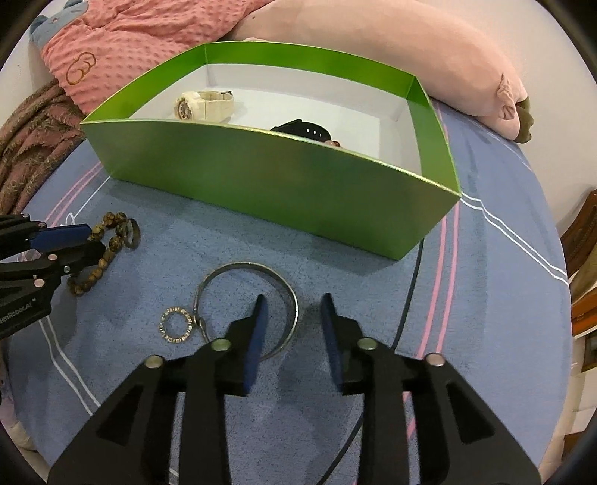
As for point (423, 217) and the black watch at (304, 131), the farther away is the black watch at (304, 131).
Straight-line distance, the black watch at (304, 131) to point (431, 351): 20 centimetres.
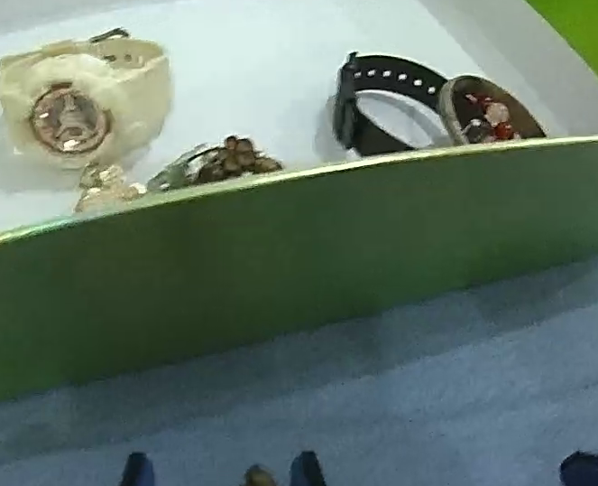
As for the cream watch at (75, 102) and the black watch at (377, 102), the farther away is the black watch.
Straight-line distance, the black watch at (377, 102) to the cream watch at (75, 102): 13 centimetres.
